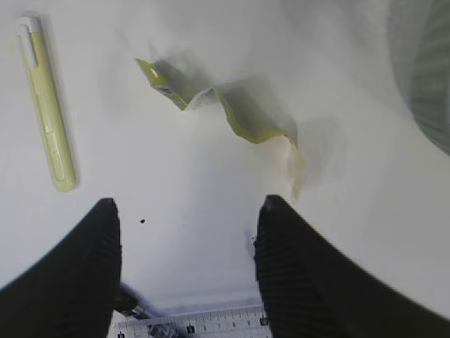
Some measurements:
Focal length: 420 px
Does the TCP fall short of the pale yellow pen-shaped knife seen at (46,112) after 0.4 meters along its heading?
No
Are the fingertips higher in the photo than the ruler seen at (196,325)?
Yes.
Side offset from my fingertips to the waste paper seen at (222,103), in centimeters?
Just about 2.8 centimeters right.
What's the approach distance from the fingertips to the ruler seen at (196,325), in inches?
4.1 inches forward.
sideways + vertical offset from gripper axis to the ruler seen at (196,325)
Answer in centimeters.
The gripper should go 0.9 centimeters right and 17.2 centimeters down.
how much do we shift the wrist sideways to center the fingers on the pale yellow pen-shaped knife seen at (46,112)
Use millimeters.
98 millimeters left, roughly.
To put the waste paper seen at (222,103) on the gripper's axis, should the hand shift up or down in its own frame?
You'd move down.
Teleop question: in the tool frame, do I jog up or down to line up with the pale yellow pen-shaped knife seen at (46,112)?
It's down in the gripper's frame.
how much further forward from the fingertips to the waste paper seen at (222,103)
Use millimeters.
It's 160 millimeters.
